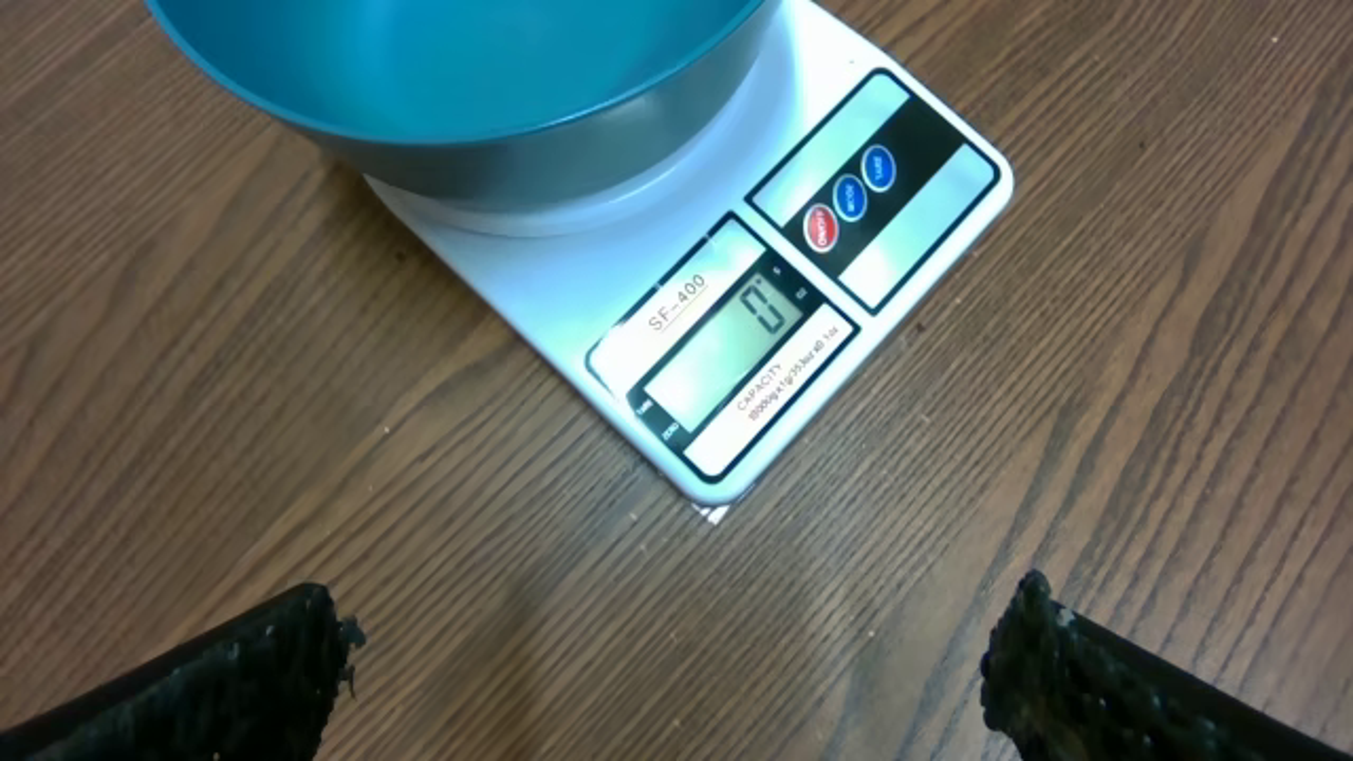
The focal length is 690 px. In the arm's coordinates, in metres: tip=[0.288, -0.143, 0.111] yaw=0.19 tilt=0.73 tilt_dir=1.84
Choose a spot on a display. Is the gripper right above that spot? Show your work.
Display: at (757, 316)
Where the gripper would land: (701, 596)
Error right in the picture ≈ 0.017 m
Error up in the picture ≈ 0.083 m
Picture right, in the arm's axes = (cos(yaw), sin(yaw)) = (cos(0.19), sin(0.19)) = (0.982, 0.189)
Picture up, in the arm's axes = (-sin(yaw), cos(yaw)) = (-0.189, 0.982)
Move = error right * picture right + error up * picture up = 0.017 * (0.982, 0.189) + 0.083 * (-0.189, 0.982) = (0.001, 0.085) m
Goal = tip + move = (0.288, -0.143) + (0.001, 0.085) = (0.289, -0.058) m
Distance to move = sqrt(0.001^2 + 0.085^2) = 0.085 m
Lined up (within 0.02 m)? 0.085 >= 0.02, so no
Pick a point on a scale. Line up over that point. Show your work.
Scale: at (707, 288)
Where the gripper would land: (701, 596)
Error right in the picture ≈ 0.001 m
Error up in the picture ≈ 0.092 m
Picture right, in the arm's axes = (cos(yaw), sin(yaw)) = (cos(0.19), sin(0.19)) = (0.982, 0.189)
Picture up, in the arm's axes = (-sin(yaw), cos(yaw)) = (-0.189, 0.982)
Move = error right * picture right + error up * picture up = 0.001 * (0.982, 0.189) + 0.092 * (-0.189, 0.982) = (-0.016, 0.091) m
Goal = tip + move = (0.288, -0.143) + (-0.016, 0.091) = (0.272, -0.052) m
Distance to move = sqrt((-0.016)^2 + 0.091^2) = 0.092 m
Lined up before moving (within 0.02 m)? 0.092 >= 0.02, so no
